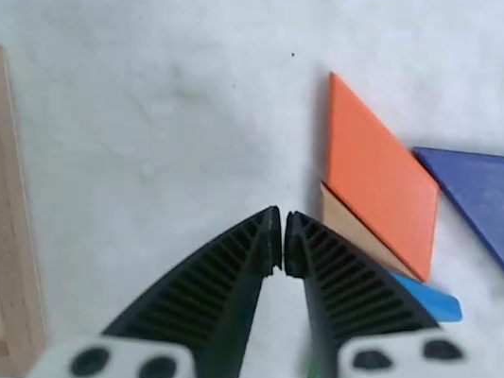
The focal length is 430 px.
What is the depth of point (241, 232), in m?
0.112
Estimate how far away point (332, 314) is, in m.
0.085
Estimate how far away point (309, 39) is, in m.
0.127
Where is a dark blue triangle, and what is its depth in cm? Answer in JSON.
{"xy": [503, 205], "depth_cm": 13.2}
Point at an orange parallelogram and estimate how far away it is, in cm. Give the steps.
Position in the image: (381, 173)
Edge pixels: (347, 206), (407, 150)
Apparent size = √((407 - 347)² + (206 - 150)²) = 82 px
Physical size ≈ 2.5 cm
Distance = focal length × physical size / apparent size = 430 × 2.5 / 82 = 13.1 cm
